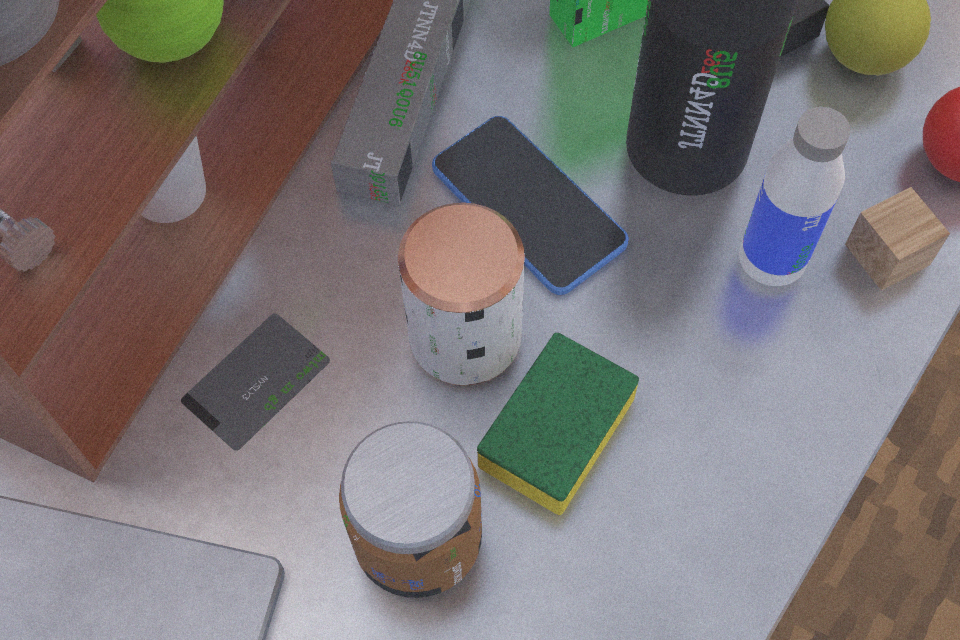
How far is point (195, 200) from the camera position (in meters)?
0.843

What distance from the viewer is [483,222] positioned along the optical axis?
724 millimetres

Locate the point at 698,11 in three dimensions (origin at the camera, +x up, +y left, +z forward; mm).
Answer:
(176, -125, 701)

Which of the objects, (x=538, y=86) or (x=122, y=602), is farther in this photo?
(x=538, y=86)

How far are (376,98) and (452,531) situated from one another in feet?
1.117

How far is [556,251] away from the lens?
832 millimetres

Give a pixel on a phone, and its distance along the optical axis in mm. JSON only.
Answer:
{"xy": [532, 203], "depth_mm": 850}

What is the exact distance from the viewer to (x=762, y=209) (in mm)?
770

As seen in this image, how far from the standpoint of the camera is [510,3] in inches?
37.12

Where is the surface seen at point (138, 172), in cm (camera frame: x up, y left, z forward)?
(8.4, 19.5, 70.1)

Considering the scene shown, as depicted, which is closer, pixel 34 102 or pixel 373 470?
pixel 373 470

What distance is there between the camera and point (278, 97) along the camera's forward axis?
89.6cm

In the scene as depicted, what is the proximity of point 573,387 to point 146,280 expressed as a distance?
29.9 cm

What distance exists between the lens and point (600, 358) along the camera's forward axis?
768mm

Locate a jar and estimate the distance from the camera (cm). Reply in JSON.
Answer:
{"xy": [412, 508], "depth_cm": 65.6}

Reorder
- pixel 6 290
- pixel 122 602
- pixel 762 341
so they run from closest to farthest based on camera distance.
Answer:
1. pixel 6 290
2. pixel 122 602
3. pixel 762 341

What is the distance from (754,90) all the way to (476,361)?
24.2 cm

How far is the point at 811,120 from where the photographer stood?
70.9cm

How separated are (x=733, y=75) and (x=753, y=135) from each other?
9.6 cm
